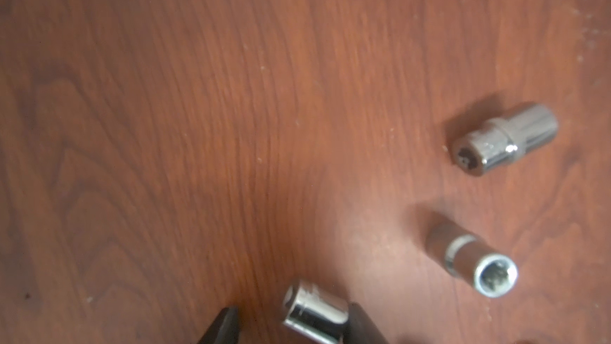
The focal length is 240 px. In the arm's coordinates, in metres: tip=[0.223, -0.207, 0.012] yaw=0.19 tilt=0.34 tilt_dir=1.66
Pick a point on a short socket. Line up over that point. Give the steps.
Short socket: pixel (316, 313)
Spot straight below the gripper: (293, 310)
Offset right in the picture ≈ 0.009 m
Offset up in the picture ≈ 0.003 m
Picture right, in the arm's axes = (cos(yaw), sin(yaw)) = (cos(0.19), sin(0.19)) = (0.982, 0.189)
Picture up, in the arm's axes = (-sin(yaw), cos(yaw)) = (-0.189, 0.982)
Move = offset right × picture right + offset up × picture up = 0.009 × (0.982, 0.189) + 0.003 × (-0.189, 0.982) = (0.008, 0.005) m
Goal = tip + move = (0.223, -0.207) + (0.008, 0.005) = (0.231, -0.202) m
Distance to move = √(0.008² + 0.005²) = 0.009 m
Lined up before the move (within 0.02 m)? 0.009 < 0.02, so yes
